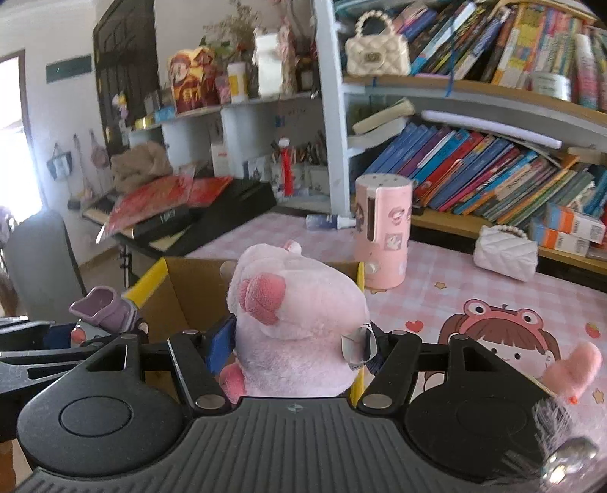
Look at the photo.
Distance (the pink plush toy located at (300, 315), the toy car located at (104, 309)): 12.9 cm.
less depth (the small bottle vs the white quilted purse): The white quilted purse.
proximity winner the pink cylindrical container vs the pink plush toy: The pink plush toy.
